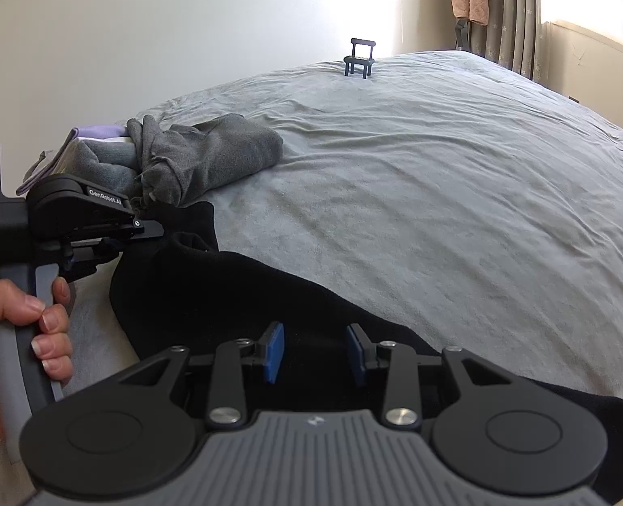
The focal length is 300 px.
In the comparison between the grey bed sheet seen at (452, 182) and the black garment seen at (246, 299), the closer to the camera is the black garment.
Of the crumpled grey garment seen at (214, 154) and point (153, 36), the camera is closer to the crumpled grey garment seen at (214, 154).
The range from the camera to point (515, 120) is 46.7 centimeters.
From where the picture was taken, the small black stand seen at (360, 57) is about 71.1 centimeters away.
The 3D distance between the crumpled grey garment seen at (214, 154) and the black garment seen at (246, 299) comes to 20.5 centimeters.
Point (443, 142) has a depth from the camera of 37.0 centimeters.
